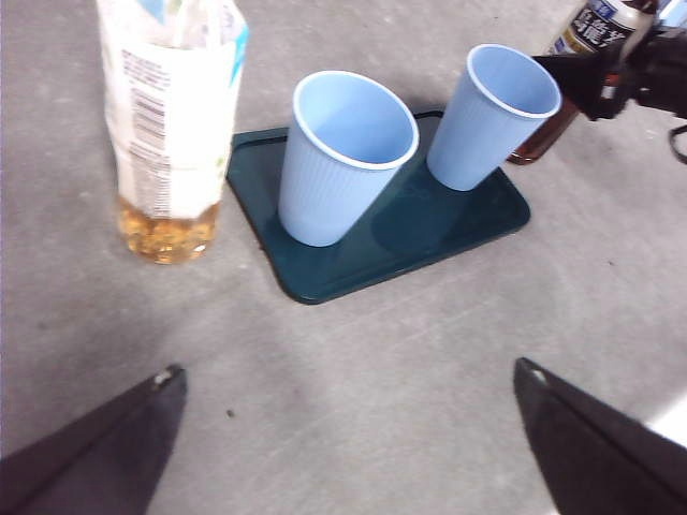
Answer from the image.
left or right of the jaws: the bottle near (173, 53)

left

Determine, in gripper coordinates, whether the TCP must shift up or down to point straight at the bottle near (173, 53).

up

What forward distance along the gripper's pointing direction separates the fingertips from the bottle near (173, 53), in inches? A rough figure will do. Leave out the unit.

4

